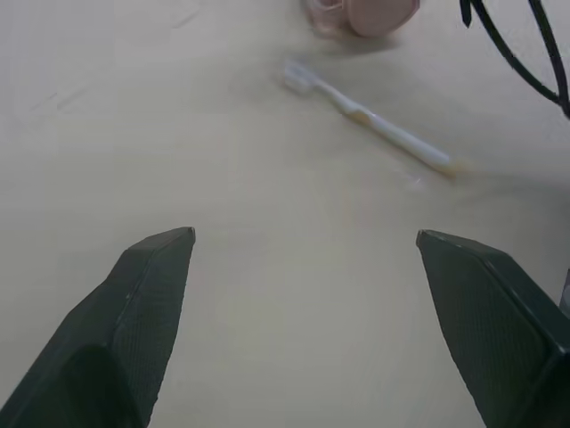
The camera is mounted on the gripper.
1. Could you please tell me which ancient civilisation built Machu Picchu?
Machu Picchu was built by the Inca civilisation.
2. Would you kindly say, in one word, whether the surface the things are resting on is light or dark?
Light
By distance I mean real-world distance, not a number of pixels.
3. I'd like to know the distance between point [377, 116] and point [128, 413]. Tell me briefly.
Just about 28.0 centimetres.
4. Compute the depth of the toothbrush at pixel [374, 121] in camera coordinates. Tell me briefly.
29.2 centimetres or so.
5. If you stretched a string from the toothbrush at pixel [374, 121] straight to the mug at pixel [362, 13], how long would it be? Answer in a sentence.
My estimate is 11.2 centimetres.
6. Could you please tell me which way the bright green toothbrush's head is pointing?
The toothbrush is white, not green; its head points to the upper left.
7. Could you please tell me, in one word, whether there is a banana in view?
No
